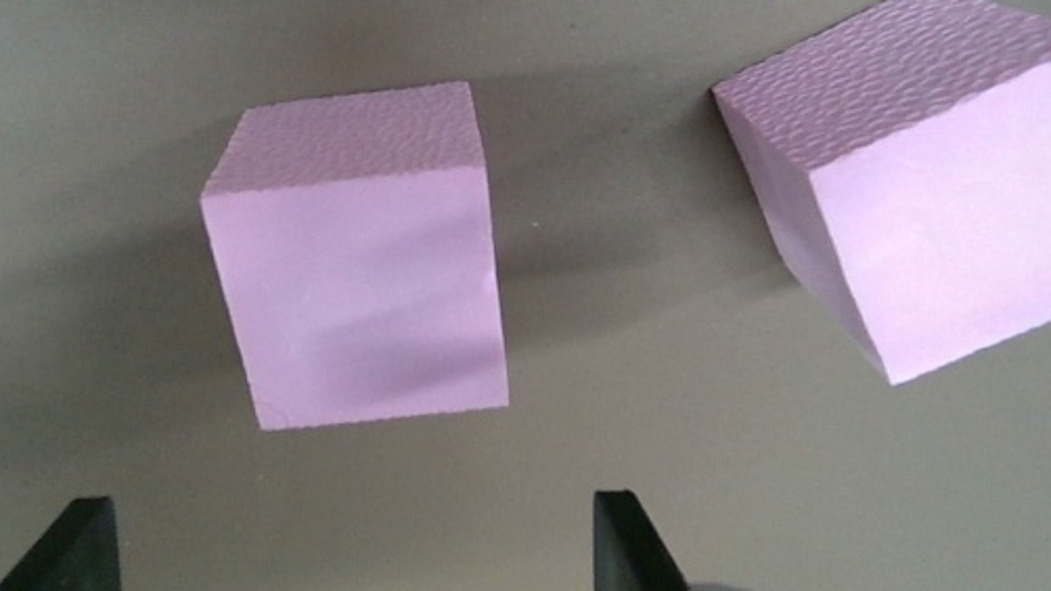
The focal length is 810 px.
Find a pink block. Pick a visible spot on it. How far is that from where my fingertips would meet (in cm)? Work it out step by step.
Where the fingertips would meet: at (357, 504), depth ~ 16.4 cm
Pink block: at (905, 141), depth ~ 16.1 cm
Forward = object depth - fingertip depth = 16.1 - 16.4 = -0.3 cm
Right of the fingertips ~ 11.0 cm
Down from the fingertips ~ -7.3 cm
Straight-line distance = sqrt(forward**2 + right**2 + down**2) = sqrt((-0.3)**2 + 11.0**2 + (-7.3)**2) = 13.2 cm
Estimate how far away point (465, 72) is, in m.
0.215
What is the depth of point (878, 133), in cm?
16.4
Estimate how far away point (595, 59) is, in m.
0.213
